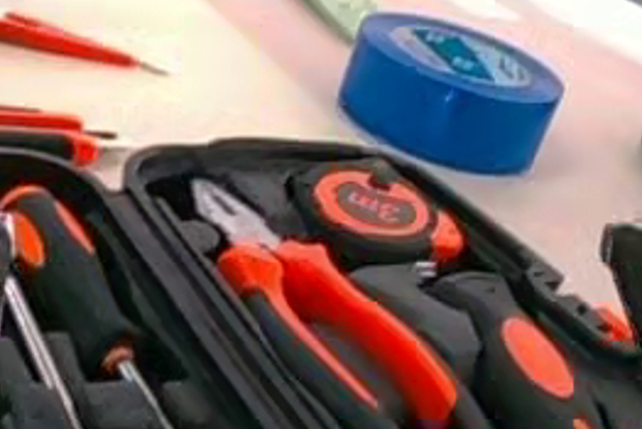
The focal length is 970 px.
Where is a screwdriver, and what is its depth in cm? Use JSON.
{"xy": [55, 253], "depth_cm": 29.6}
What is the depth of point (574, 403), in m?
0.288
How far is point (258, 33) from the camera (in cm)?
62.4
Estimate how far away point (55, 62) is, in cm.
49.8
